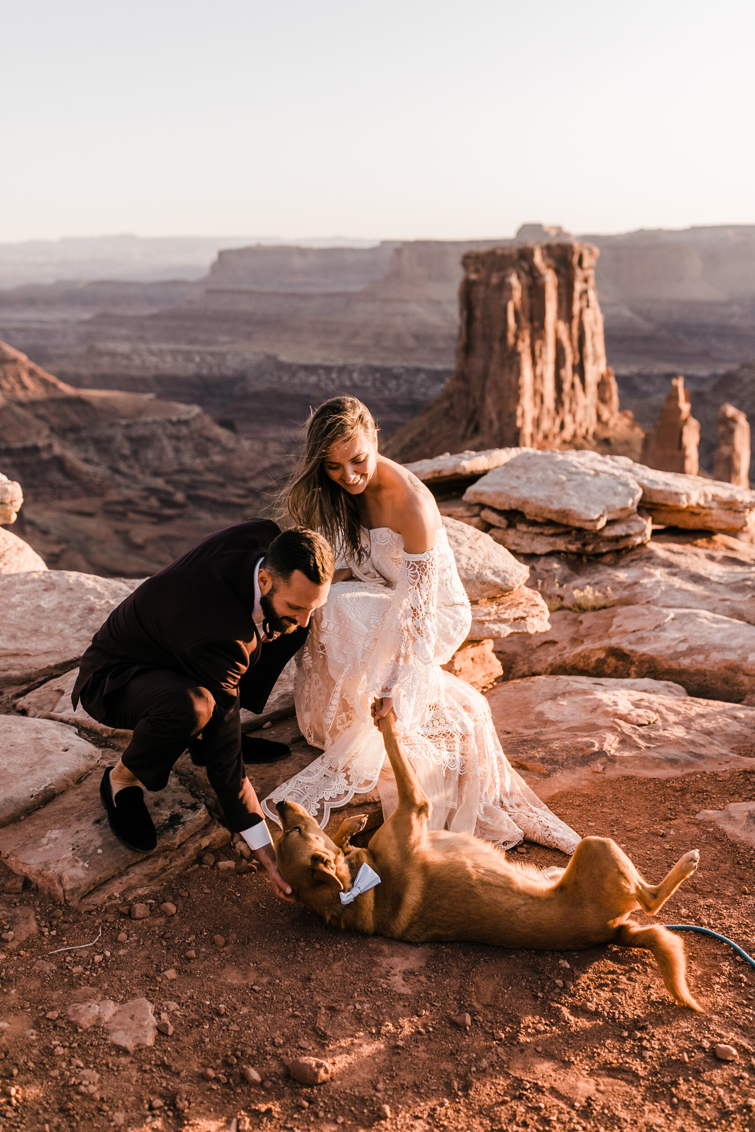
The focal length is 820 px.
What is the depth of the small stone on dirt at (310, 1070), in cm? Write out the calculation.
Edge pixels: (289, 1065), (331, 1076)
Actual span ≈ 12.0 cm
Apparent span = √((331 − 289)² + (1076 − 1065)²) = 43 px
Distance from the camera = focal length × actual span ÷ apparent span = 820 × 12.0 ÷ 43 = 228.8 cm
